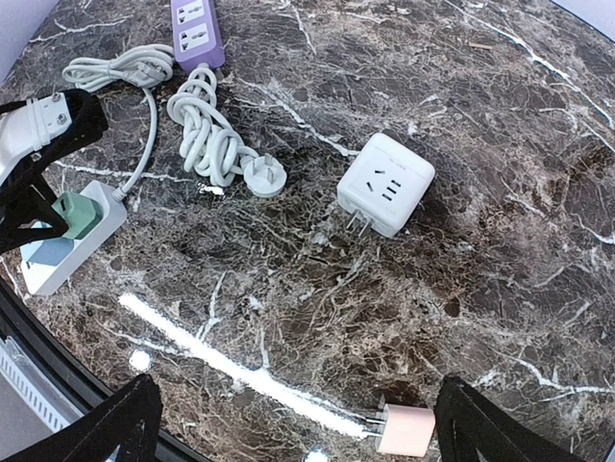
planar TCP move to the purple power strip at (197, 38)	113 millimeters to the left, 145 millimeters up.
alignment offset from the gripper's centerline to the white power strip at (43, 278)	284 millimeters to the left, 84 millimeters down.
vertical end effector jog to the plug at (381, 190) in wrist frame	15 millimeters up.
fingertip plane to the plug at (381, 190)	159 millimeters.
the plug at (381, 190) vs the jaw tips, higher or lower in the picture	Higher.
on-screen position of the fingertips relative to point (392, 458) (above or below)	Above.
